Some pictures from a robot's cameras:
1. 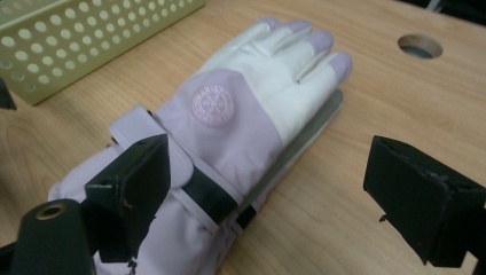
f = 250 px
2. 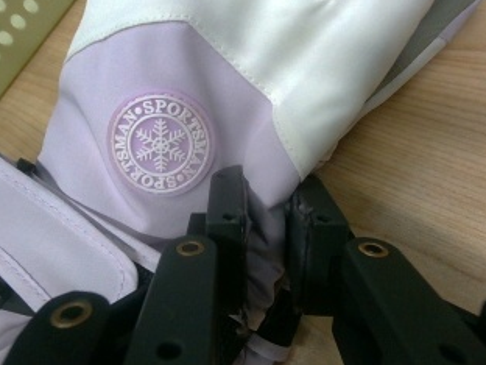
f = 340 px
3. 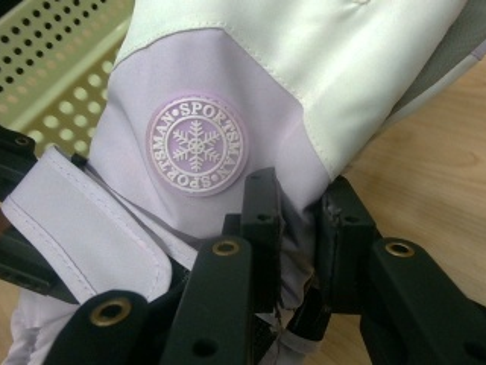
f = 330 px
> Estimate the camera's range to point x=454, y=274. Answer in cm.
17
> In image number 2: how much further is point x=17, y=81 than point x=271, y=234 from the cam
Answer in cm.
14
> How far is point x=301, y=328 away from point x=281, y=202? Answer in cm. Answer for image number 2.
4
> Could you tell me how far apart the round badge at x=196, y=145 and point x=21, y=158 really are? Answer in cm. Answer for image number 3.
10
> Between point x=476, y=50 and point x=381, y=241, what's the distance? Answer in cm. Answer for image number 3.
6
